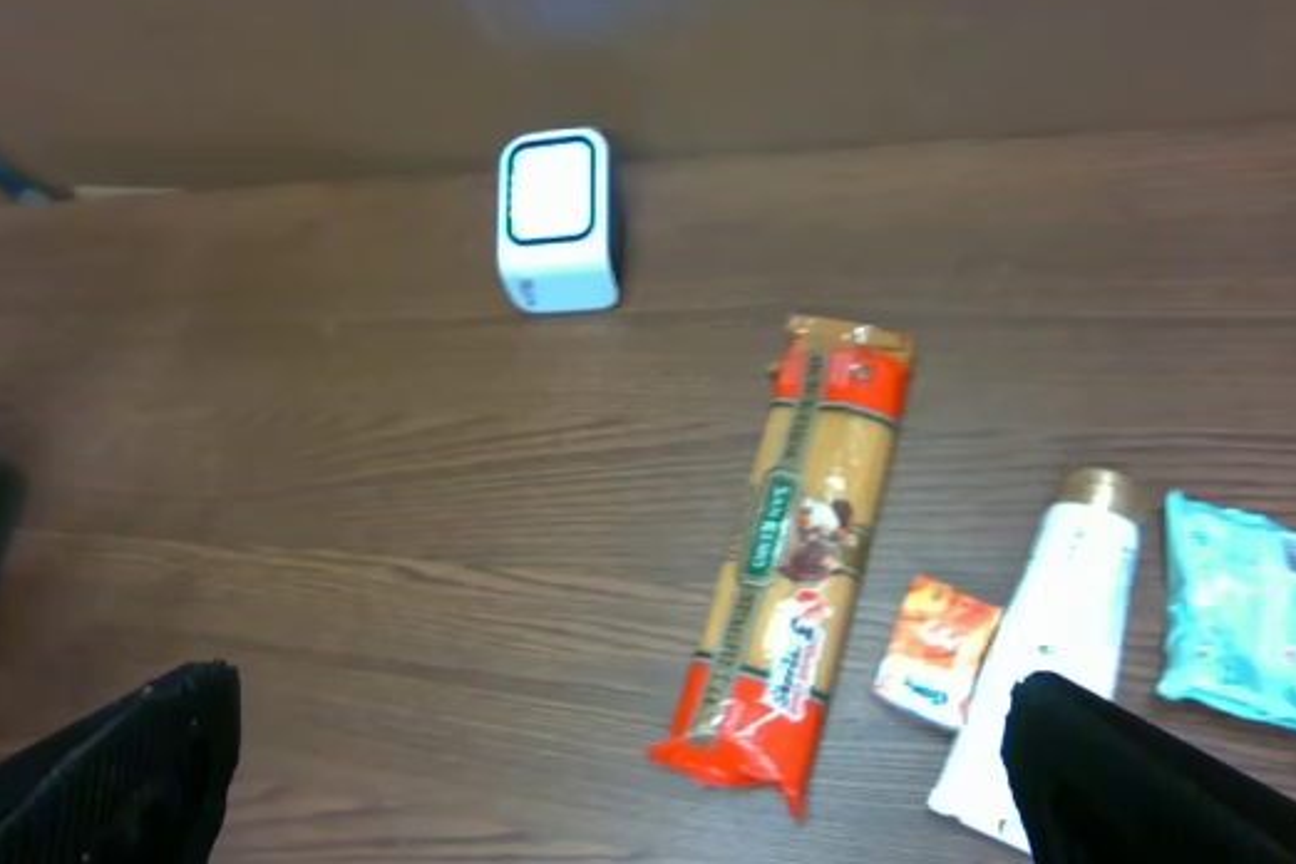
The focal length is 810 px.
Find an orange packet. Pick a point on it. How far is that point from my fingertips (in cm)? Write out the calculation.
Where the fingertips would meet: pixel (621, 709), depth ≈ 9.5 cm
Orange packet: pixel (947, 624), depth ≈ 46.1 cm
Ahead = object depth - fingertip depth = 46.1 - 9.5 = 36.6 cm
Right of the fingertips ≈ 18.6 cm
Down from the fingertips ≈ 8.6 cm
Straight-line distance = √(ahead² + right² + down²) = √(36.6² + 18.6² + 8.6²) = 41.9 cm
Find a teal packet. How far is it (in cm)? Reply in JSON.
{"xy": [1252, 644], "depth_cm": 42.4}
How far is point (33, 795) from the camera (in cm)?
6.4
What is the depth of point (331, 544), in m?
0.622
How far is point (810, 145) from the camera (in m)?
0.688
